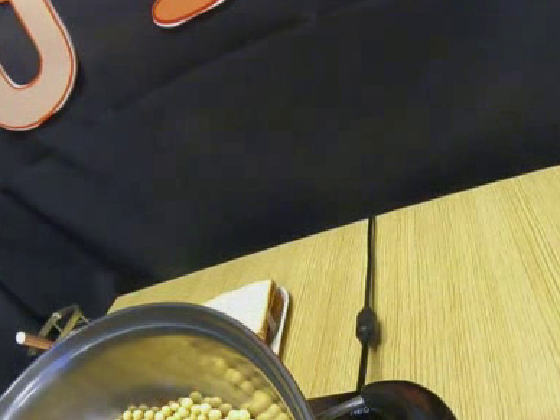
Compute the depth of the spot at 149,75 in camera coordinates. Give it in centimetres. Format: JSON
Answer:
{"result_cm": 57.4}
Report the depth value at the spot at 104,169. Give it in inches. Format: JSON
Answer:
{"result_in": 25.8}
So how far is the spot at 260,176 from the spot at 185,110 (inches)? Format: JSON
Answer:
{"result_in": 5.7}
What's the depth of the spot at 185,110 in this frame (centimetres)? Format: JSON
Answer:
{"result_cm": 59.5}
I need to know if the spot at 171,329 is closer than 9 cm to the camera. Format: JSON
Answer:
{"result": false}
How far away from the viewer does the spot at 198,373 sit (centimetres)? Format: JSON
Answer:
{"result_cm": 21.9}
